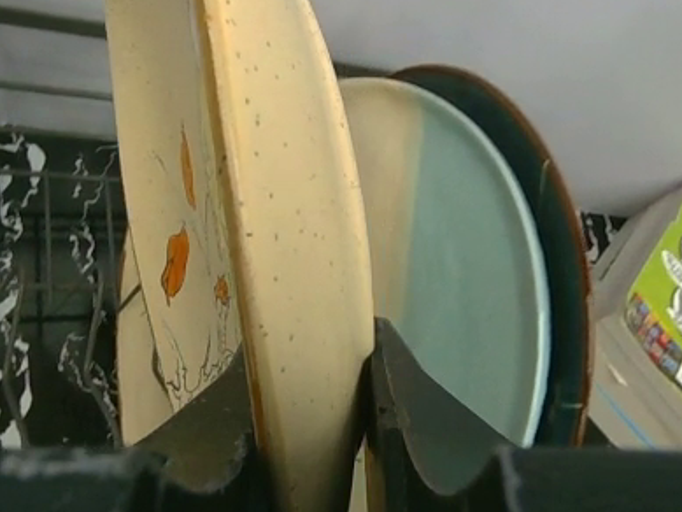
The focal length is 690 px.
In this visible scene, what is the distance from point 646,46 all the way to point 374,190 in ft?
0.72

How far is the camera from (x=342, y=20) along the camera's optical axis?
0.34 metres

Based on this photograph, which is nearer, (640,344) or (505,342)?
(505,342)

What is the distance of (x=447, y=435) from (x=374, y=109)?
21.0cm

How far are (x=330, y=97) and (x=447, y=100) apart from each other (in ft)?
0.52

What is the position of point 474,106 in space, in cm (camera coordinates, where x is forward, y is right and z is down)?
(24.6, 4.8, -5.4)

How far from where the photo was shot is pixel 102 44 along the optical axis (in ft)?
1.08

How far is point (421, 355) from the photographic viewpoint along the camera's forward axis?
239 millimetres

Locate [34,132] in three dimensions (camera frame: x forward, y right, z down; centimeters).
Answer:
(37.6, -17.0, -6.8)

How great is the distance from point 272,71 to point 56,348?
0.28m

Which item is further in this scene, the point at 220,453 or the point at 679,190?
the point at 679,190

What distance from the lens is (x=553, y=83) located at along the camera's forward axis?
16.05 inches

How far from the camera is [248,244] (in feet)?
0.29

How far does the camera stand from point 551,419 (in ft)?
0.68

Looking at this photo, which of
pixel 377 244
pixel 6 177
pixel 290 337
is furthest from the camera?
pixel 6 177

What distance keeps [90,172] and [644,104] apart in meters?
0.34

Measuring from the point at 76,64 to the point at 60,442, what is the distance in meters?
0.18

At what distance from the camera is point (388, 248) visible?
0.26 meters

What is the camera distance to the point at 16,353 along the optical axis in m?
0.33

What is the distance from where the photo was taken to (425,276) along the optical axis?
9.69 inches

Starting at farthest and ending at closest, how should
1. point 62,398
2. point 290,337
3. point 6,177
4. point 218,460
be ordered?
point 6,177 → point 62,398 → point 290,337 → point 218,460

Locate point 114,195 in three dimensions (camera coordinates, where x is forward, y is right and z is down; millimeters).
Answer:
(384, -127, -34)

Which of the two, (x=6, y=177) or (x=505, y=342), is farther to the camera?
(x=6, y=177)
